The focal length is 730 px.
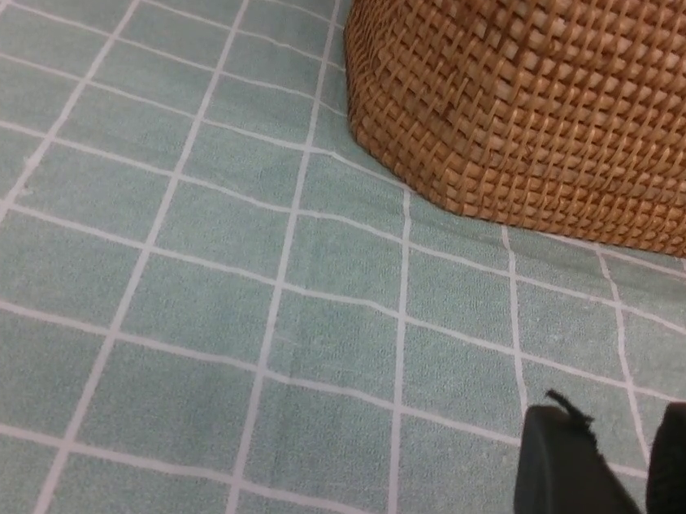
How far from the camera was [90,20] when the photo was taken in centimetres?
34.3

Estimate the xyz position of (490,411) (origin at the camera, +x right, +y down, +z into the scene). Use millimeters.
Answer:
(52, 54, 256)

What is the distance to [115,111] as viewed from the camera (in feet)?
0.996

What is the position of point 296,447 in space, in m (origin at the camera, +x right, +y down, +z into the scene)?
(-0.014, 0.058, 0.222)

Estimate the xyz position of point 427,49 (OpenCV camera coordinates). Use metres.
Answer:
(0.034, -0.084, 0.300)

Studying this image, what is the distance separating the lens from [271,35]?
386 millimetres

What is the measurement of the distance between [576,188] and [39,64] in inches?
9.20

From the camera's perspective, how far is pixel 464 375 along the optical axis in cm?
26.4

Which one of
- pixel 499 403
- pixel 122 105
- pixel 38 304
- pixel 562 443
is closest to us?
pixel 562 443

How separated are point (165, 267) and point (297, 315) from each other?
0.160 ft

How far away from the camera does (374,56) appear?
32.8 centimetres

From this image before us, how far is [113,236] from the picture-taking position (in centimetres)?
25.6

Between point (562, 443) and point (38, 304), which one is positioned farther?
point (38, 304)

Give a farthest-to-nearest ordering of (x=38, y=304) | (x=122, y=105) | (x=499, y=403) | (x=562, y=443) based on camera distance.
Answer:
(x=122, y=105) > (x=499, y=403) > (x=38, y=304) > (x=562, y=443)

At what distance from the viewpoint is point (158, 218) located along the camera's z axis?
0.884ft

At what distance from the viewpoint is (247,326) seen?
0.248 metres

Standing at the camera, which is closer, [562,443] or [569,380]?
[562,443]

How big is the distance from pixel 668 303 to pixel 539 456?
0.264 m

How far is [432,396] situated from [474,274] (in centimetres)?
7.1

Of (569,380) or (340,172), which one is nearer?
(569,380)

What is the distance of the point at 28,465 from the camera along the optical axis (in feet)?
0.632

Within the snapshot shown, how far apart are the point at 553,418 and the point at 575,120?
0.693 ft
